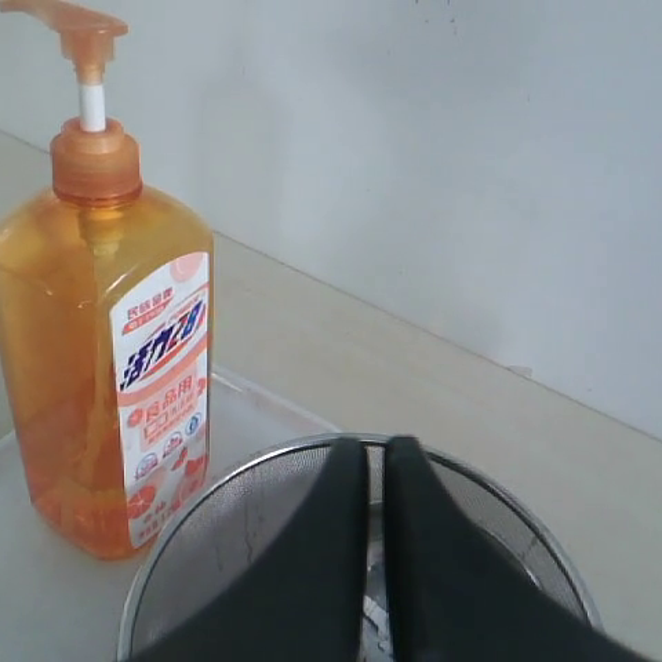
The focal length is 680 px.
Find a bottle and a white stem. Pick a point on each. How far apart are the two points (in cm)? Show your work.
Bottle: pixel (97, 269), depth ≈ 28.0 cm
White stem: pixel (93, 117), depth ≈ 27.4 cm
Difference across the image ≈ 6.0 cm
Depth difference = 28.0 - 27.4 = 0.6 cm
Distance = sqrt(difference across the image^2 + depth difference^2) = sqrt(6.0^2 + 0.6^2) = 6.0 cm
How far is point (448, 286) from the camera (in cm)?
58.9
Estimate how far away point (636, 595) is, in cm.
43.6
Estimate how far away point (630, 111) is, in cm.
45.3
